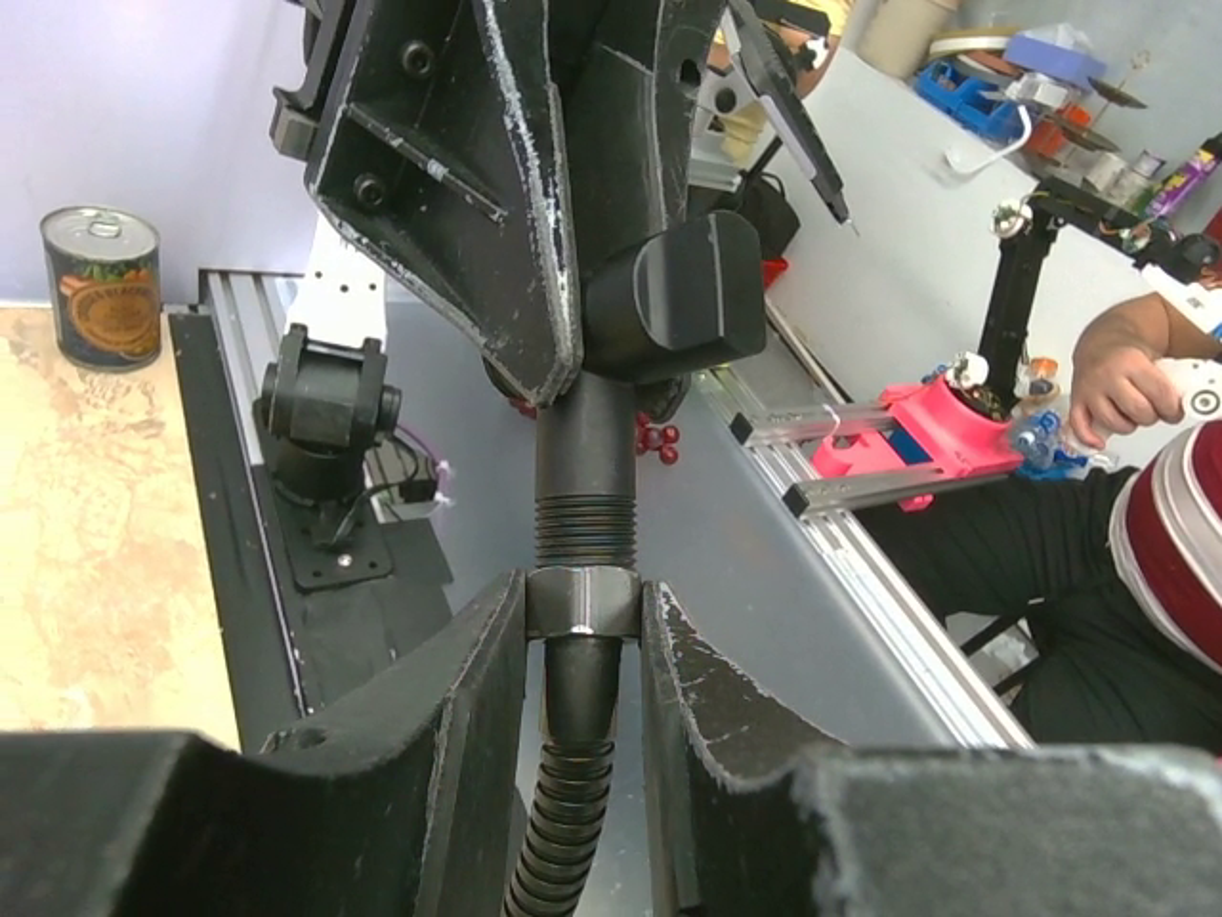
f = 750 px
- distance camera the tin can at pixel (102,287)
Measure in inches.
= 21.8
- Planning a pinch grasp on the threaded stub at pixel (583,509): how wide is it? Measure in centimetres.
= 1.3
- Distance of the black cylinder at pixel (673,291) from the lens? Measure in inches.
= 4.8
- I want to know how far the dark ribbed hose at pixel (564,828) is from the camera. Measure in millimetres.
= 125
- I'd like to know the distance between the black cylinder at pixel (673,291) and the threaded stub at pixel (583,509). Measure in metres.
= 0.041
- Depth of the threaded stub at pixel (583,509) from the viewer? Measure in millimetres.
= 134
